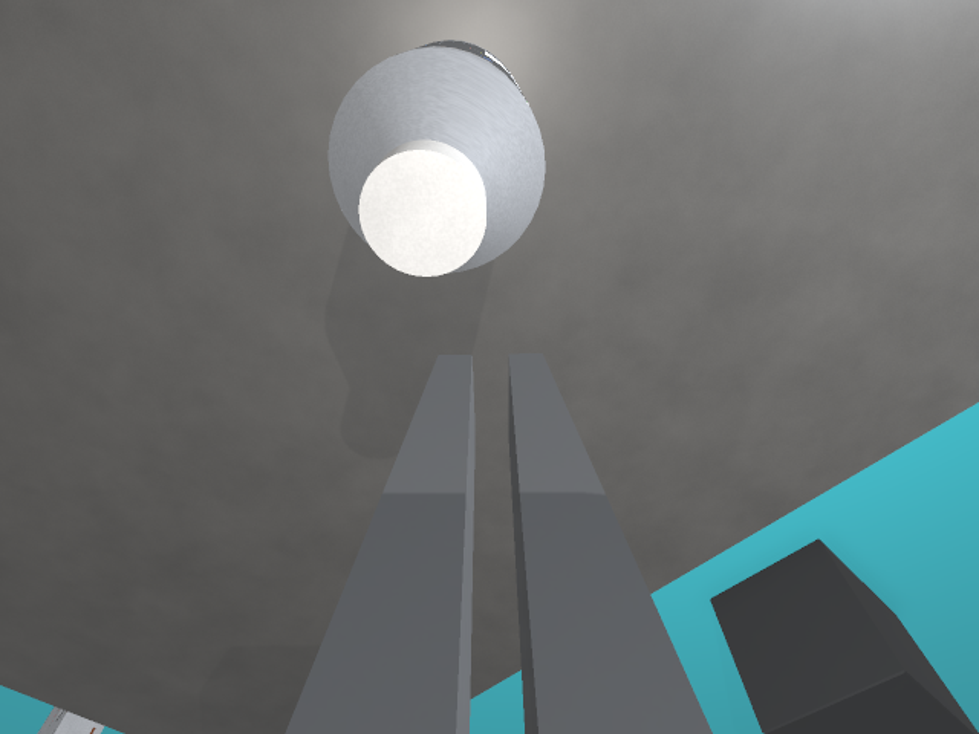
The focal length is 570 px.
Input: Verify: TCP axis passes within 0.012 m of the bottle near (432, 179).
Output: no
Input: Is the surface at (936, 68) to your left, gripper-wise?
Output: no
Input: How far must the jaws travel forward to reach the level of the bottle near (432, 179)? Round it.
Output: 0.06 m
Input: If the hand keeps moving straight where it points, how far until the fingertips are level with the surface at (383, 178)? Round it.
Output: 0.06 m
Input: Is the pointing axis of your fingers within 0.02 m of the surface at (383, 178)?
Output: no
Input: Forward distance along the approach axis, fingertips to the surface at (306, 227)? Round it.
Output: 0.22 m
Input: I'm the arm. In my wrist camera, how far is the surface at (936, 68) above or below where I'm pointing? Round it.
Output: 0.03 m up
